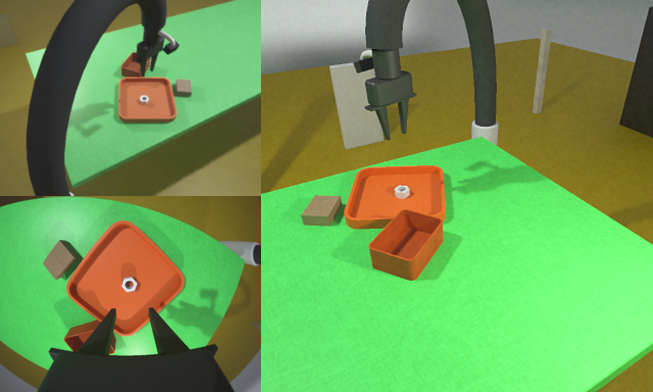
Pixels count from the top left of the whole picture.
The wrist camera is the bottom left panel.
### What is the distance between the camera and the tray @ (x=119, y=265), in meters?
0.278m

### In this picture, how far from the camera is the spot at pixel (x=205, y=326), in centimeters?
35.5cm

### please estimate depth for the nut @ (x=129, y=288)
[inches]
11.3in

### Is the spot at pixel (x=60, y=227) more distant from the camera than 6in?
yes

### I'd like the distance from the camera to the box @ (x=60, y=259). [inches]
9.6in

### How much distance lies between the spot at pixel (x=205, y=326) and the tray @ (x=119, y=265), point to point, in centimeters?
35.5cm

